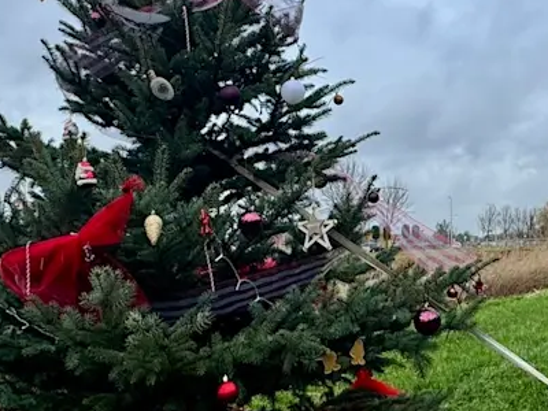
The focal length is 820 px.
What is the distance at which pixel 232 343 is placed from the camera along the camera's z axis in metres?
3.37

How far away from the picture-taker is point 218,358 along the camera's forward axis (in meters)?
3.33

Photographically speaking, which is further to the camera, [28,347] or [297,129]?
[297,129]

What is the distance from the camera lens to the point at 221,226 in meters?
3.90

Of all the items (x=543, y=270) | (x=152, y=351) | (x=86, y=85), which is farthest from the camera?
(x=543, y=270)

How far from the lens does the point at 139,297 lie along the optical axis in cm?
364

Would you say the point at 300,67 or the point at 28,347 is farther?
the point at 300,67

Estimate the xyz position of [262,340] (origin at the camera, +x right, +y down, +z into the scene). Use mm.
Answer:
(-24, 513, 3321)

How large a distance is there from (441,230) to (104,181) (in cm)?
185

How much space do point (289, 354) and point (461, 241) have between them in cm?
172

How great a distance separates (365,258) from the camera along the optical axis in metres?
3.90

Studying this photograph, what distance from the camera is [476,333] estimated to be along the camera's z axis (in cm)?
407

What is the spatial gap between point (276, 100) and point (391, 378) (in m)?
3.66

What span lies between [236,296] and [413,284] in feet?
2.64

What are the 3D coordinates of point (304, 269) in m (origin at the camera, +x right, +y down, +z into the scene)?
(0.17, 0.29, 3.95)

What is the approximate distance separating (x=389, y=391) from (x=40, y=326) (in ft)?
5.67

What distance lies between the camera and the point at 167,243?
3.54 metres

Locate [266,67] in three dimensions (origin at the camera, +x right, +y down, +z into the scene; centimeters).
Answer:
(-2, -72, 422)

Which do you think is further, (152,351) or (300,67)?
(300,67)

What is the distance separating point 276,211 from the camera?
12.8ft

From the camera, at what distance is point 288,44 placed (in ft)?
14.0

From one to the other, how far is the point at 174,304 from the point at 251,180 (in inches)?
29.7

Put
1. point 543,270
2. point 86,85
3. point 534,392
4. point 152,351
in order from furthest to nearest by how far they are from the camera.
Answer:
point 543,270
point 534,392
point 86,85
point 152,351
